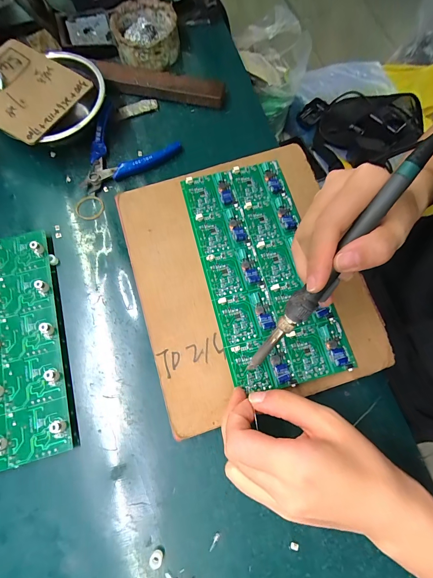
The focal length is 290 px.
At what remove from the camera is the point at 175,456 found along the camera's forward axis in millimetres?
248

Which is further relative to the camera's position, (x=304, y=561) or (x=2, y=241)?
(x=2, y=241)

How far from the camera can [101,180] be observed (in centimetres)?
34.3

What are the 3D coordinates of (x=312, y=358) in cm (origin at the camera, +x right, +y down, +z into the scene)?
(8.4, 6.1, 24.5)

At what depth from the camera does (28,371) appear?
0.868ft

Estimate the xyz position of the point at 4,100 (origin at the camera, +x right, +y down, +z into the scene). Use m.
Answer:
(-0.238, -0.211, 0.336)

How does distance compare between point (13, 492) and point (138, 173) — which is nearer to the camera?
point (13, 492)

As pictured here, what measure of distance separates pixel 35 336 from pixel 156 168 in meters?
0.230

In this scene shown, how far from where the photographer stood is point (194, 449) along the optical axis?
250 millimetres

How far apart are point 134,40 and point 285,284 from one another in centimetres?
39.5

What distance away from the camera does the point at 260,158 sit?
0.336 meters

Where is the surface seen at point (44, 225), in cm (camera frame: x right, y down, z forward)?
(-19.3, -7.0, 32.8)

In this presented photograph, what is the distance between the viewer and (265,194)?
0.302 metres

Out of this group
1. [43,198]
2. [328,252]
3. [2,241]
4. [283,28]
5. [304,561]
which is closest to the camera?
[328,252]

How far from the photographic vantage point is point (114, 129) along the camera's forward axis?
0.373 m

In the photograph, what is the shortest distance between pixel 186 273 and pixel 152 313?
0.171ft

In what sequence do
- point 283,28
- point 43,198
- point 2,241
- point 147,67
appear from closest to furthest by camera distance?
1. point 2,241
2. point 43,198
3. point 147,67
4. point 283,28

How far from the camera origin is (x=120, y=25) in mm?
427

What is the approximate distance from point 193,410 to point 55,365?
0.138m

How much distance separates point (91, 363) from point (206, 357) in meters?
0.114

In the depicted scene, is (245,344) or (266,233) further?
(266,233)

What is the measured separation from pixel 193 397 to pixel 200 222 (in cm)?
16.9

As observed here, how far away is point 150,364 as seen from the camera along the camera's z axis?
276 millimetres
